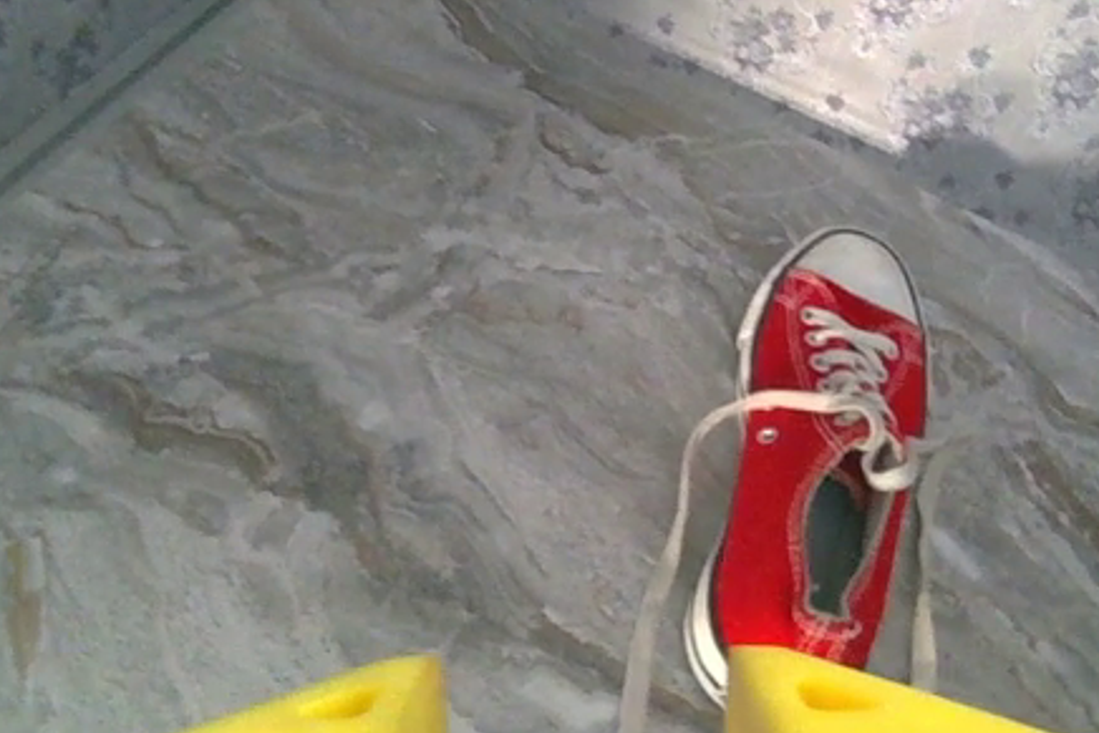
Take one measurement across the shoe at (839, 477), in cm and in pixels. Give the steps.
True size ~ 6.4 cm
Edges: (743, 459), (909, 490)
Apparent size = sqrt((909 - 743)**2 + (490 - 459)**2) = 169 px
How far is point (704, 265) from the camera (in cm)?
51.4
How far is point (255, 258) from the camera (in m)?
0.437
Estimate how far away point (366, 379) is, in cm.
41.3
